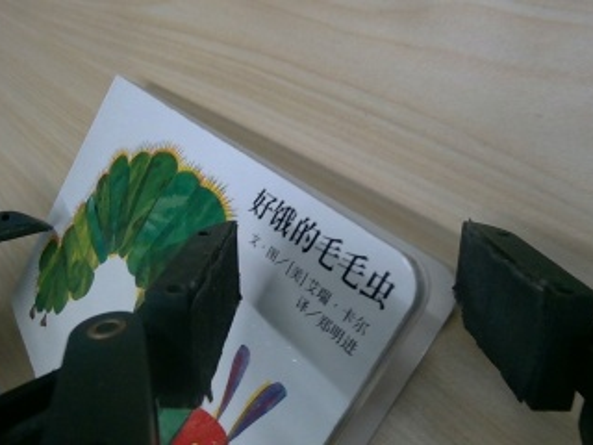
depth from camera for the point at [327, 145]
14.9 cm
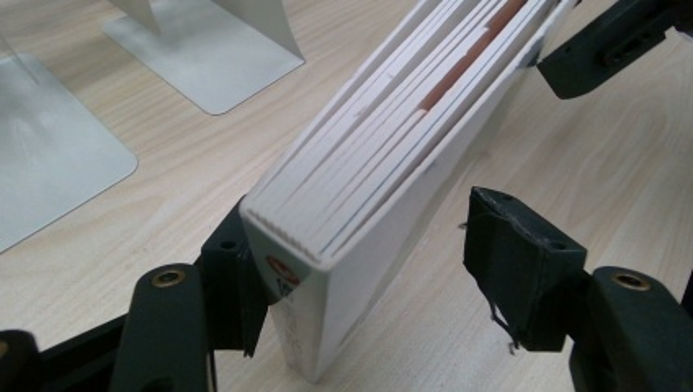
depth from camera for the point at [582, 204]
22.1 cm
